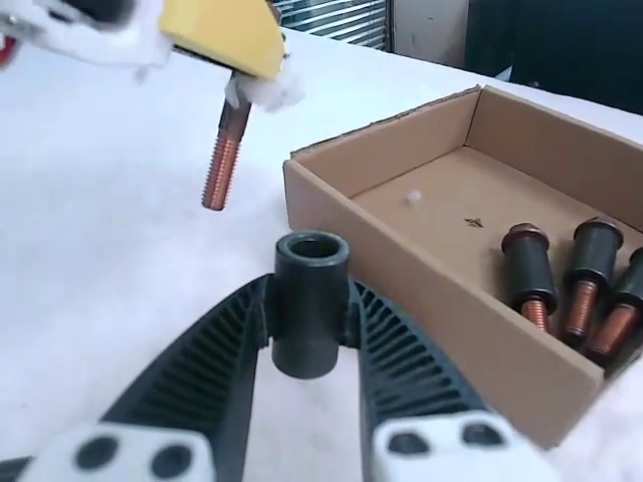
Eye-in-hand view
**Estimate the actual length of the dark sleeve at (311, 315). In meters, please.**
0.040

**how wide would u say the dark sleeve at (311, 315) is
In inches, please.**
1.0

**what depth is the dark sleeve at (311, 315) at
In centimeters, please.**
11.5

